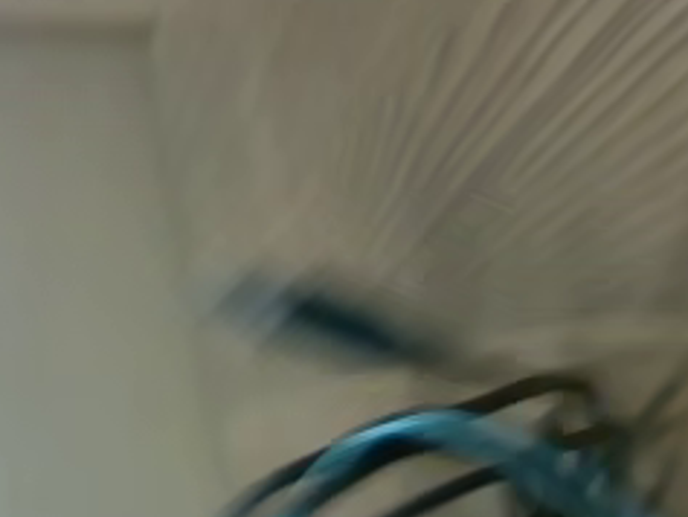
distance camera the spot at pixel (550, 204)
A) 17.7 cm
B) 10.1 cm
C) 31.2 cm
D) 54.7 cm
Answer: C) 31.2 cm
For this image, is the spot at pixel (277, 283) less than 100 cm away from the camera?
A) Yes
B) No
Answer: A) Yes
Estimate how far from the lens the spot at pixel (587, 393) is.
A) 10.8 cm
B) 30.4 cm
C) 6.4 cm
D) 18.1 cm
Answer: B) 30.4 cm
Depth estimate for the spot at pixel (567, 53), please.
A) 29.1 cm
B) 57.3 cm
Answer: A) 29.1 cm
The spot at pixel (68, 506) — depth?
A) 141.9 cm
B) 94.1 cm
C) 213.8 cm
D) 62.5 cm
Answer: B) 94.1 cm
The spot at pixel (268, 117) is how far from the camera?
A) 37.1 cm
B) 62.1 cm
C) 104.0 cm
D) 174.3 cm
Answer: B) 62.1 cm
What is the distance between the spot at pixel (277, 283) and the spot at pixel (567, 53), measured point to point?
A) 60.4 cm
B) 143.9 cm
C) 93.3 cm
D) 39.2 cm
Answer: D) 39.2 cm
In this picture, how far from the camera is the spot at pixel (277, 50)?
A) 18.9 cm
B) 101.4 cm
C) 58.0 cm
D) 33.1 cm
Answer: C) 58.0 cm
